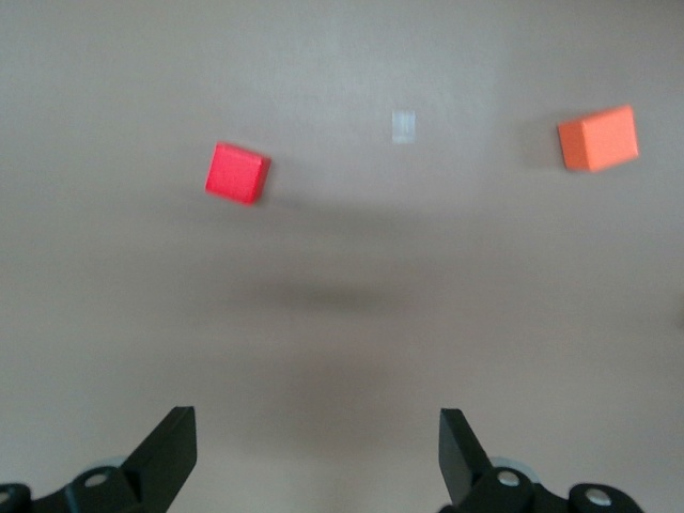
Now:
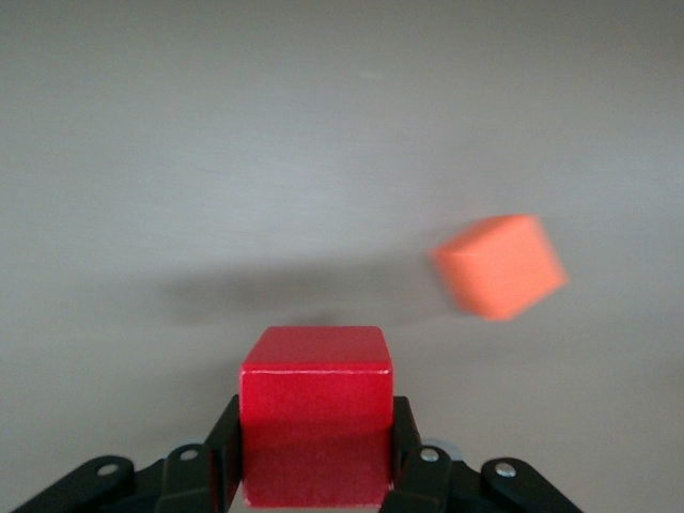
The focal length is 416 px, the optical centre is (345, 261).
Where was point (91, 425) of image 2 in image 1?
[331, 184]
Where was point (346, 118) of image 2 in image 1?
[528, 21]
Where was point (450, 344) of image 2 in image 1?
[549, 188]
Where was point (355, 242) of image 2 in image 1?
[510, 107]
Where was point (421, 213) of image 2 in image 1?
[557, 97]
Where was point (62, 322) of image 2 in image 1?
[329, 118]
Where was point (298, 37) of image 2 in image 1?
out of view
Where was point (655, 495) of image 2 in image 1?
[647, 318]
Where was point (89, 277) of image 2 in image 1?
[350, 94]
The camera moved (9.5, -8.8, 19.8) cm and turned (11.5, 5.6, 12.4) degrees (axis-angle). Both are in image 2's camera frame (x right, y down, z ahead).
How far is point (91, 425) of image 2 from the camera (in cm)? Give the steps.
Same point in image 1: (331, 184)
Lens distortion: small
With the camera's turn undone = (331, 184) rotated by (-11.5, -5.6, -12.4) degrees = (284, 277)
Shift in x = 284 - 91 = 193 px
Pixels from centre = 284 - 345 = -61 px
Depth = (focal length · move right - pixels from centre · move ahead) / shift = (416 · 9.5 - (-61) · 19.8) / 193 = (3952 - (-1207.8)) / 193 = 5159.8 / 193 = 26.7 cm
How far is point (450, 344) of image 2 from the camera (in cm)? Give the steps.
Same point in image 1: (549, 188)
Lens distortion: small
With the camera's turn undone = (549, 188) rotated by (-11.5, -5.6, -12.4) degrees = (487, 238)
Shift in y = 238 - 344 = -106 px
Pixels from centre = 238 - 261 = -23 px
Depth = (focal length · move down - pixels from centre · move ahead) / shift = (416 · (-8.8) - (-23) · 19.8) / (-106) = (-3660.8 - (-455.4)) / (-106) = -3205.4 / (-106) = 30.2 cm
